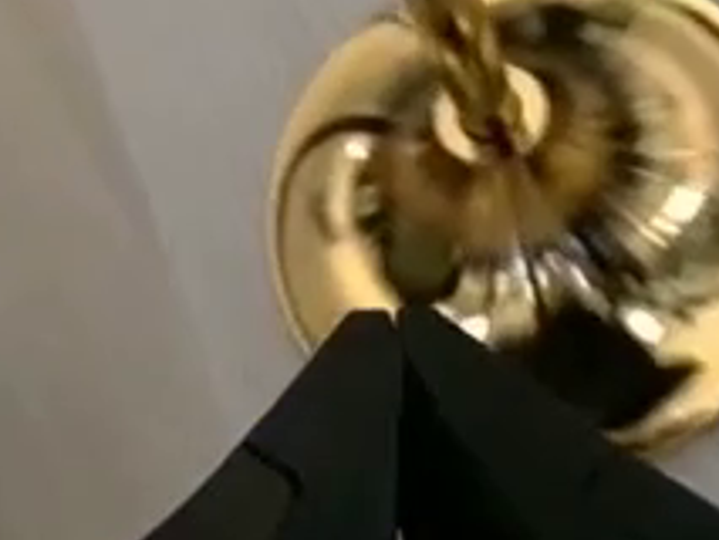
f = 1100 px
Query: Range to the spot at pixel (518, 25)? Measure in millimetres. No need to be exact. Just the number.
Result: 136
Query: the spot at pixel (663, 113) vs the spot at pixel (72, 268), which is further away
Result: spot at pixel (72, 268)
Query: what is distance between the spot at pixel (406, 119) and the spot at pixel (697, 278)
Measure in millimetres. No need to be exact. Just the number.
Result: 39
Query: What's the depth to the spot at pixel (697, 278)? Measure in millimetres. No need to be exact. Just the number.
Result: 128
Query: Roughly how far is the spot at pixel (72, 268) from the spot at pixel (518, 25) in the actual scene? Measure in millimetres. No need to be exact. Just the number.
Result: 71
